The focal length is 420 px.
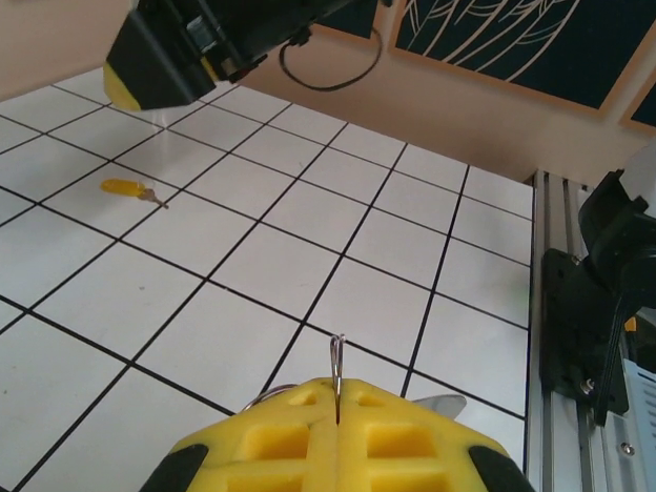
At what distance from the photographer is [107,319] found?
1.108 ft

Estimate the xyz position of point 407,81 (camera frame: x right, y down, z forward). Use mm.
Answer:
(127, -262, 663)

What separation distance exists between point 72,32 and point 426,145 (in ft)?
1.951

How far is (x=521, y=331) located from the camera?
1.323ft

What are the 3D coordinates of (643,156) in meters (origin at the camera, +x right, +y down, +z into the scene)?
(0.248, -0.070, 0.323)

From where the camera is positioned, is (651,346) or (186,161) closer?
(651,346)

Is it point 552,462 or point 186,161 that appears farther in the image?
point 186,161

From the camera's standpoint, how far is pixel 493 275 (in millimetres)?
457

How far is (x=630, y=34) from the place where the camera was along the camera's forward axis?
1.723ft

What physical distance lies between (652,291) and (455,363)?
165 millimetres

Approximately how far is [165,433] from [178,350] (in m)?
0.066

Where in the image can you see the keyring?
(336,357)

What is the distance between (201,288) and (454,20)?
0.514m

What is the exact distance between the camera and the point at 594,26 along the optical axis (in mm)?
535

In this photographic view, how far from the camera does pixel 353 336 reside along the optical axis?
366 millimetres

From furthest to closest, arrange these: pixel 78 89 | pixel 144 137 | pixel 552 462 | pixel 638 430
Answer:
1. pixel 78 89
2. pixel 144 137
3. pixel 638 430
4. pixel 552 462

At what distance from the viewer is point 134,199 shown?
0.450 m

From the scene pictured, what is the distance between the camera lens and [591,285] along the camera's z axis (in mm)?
373
